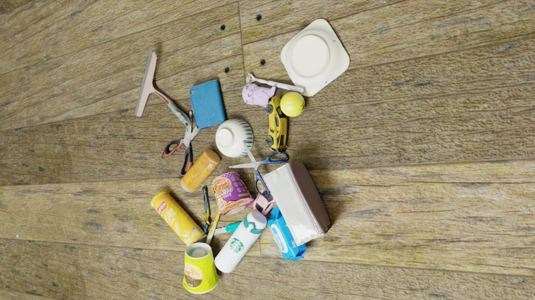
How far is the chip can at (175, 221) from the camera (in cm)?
136.2
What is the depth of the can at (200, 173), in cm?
130.5
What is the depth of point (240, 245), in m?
1.187
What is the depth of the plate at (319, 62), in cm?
109.5
